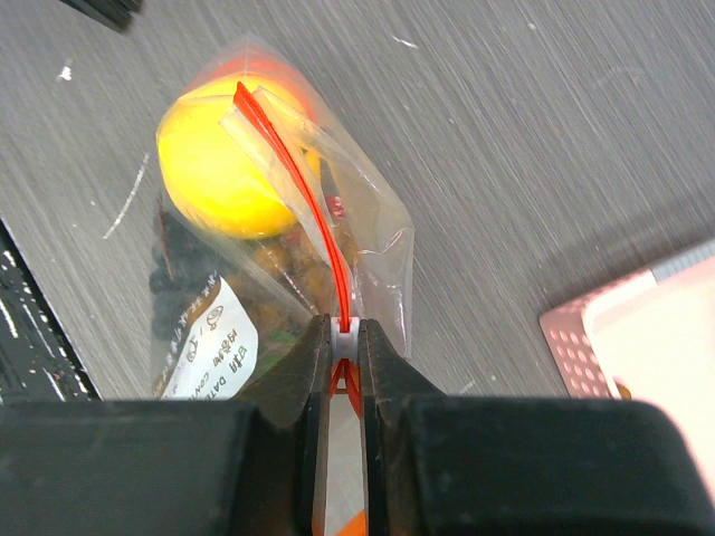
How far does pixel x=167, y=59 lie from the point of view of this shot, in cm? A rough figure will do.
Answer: 37 cm.
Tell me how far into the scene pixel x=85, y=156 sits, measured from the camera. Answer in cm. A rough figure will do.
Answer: 36 cm.
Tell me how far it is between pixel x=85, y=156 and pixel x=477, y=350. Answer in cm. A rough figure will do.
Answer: 37 cm.
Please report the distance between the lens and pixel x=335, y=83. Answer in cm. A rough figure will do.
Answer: 38 cm.
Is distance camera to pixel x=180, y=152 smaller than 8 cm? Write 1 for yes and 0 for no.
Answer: 0
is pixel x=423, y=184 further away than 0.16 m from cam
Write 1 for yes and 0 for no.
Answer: 1
